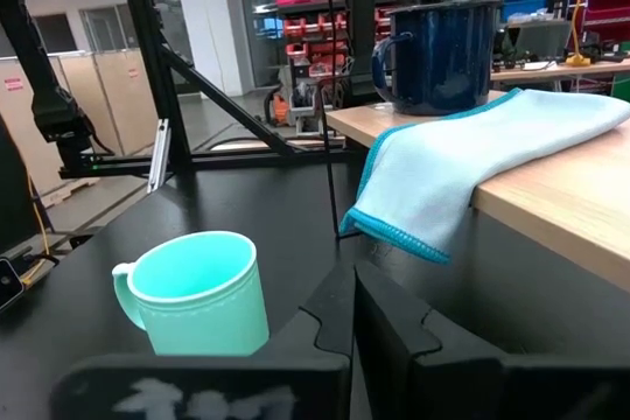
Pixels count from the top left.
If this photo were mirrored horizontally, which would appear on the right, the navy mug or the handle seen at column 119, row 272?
the handle
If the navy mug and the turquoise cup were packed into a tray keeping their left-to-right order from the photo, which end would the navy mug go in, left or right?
right
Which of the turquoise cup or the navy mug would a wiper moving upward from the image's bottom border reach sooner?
the turquoise cup
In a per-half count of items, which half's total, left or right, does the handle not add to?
right
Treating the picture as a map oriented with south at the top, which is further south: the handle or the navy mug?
the navy mug
